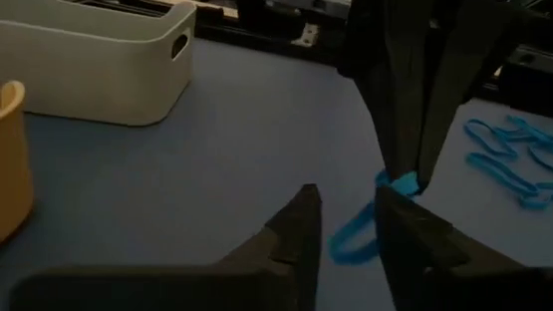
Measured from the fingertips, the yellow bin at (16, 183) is 18 centimetres away.
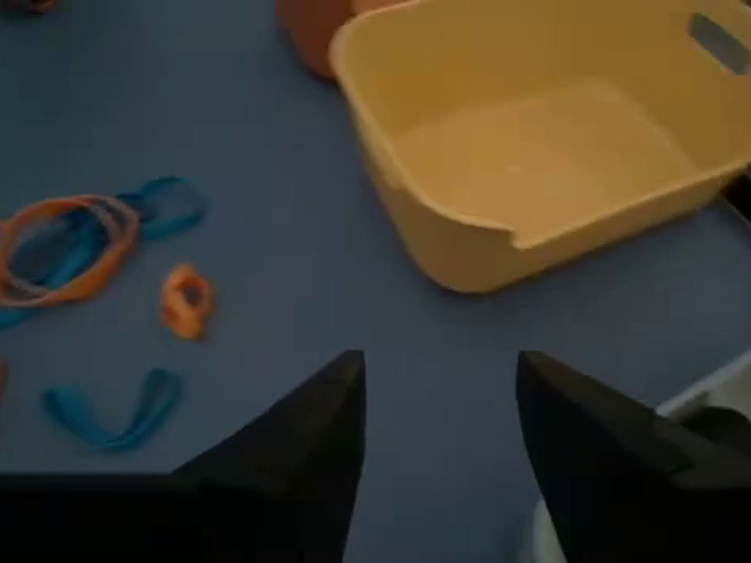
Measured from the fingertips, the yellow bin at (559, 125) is 26 centimetres away.
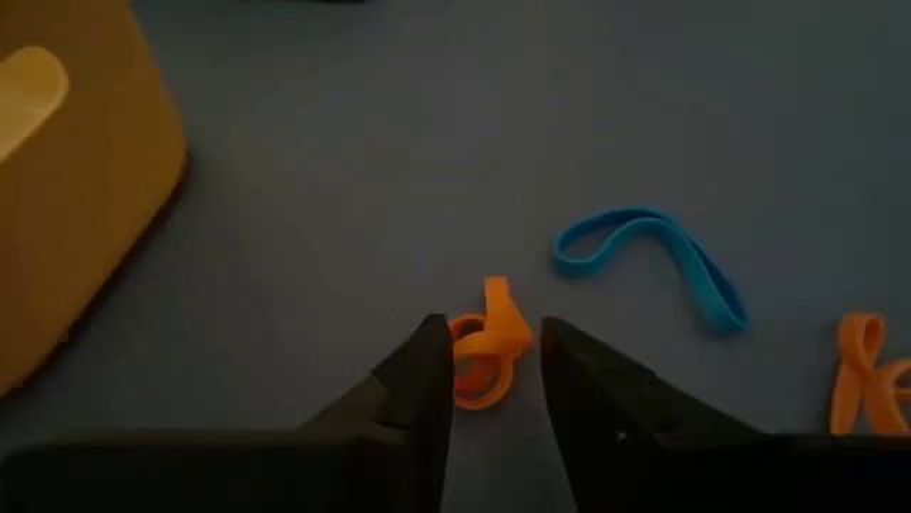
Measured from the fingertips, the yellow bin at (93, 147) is 12 centimetres away.
